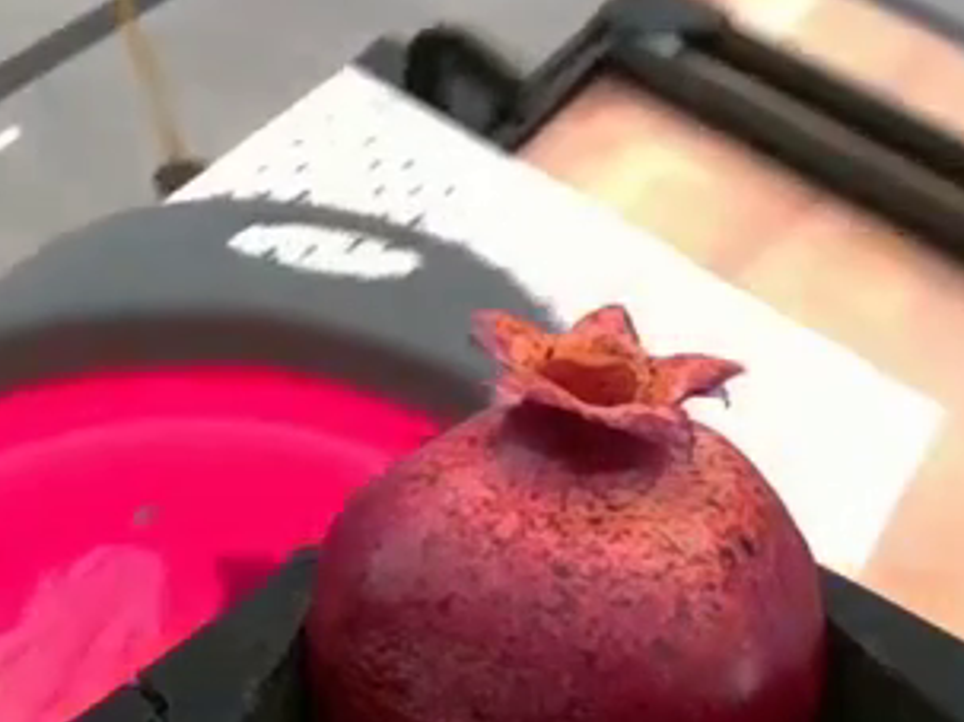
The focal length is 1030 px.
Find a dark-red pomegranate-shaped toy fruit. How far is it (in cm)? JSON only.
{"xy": [567, 631], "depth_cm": 7.8}
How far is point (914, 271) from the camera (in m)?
0.523
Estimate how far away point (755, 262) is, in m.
0.513
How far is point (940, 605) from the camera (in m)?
0.416
